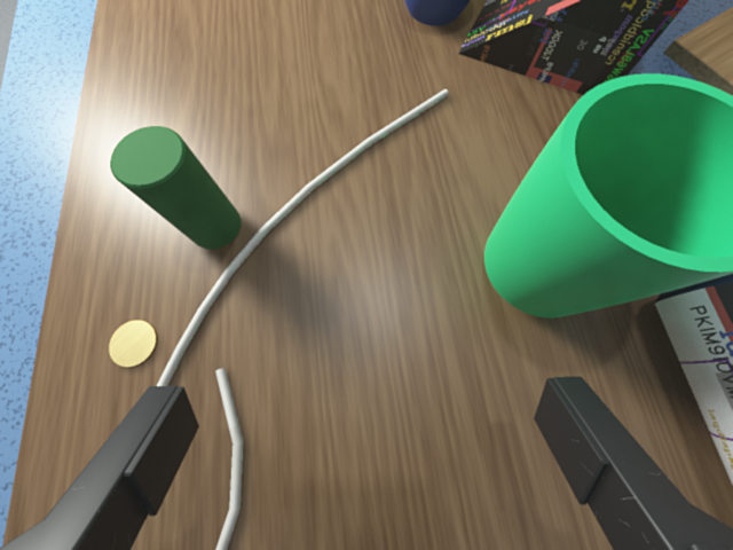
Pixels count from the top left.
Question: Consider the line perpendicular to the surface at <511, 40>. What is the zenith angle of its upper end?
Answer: 90°.

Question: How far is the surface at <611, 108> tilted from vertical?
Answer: 1°.

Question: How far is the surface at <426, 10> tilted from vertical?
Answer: 19°.

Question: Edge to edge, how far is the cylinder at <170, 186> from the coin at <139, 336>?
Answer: 4.5 centimetres.

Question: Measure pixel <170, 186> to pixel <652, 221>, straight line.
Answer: 19.3 centimetres.

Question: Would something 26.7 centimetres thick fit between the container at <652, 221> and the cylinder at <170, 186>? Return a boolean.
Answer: False

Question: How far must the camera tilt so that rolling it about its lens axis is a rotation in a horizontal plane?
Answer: 18°.

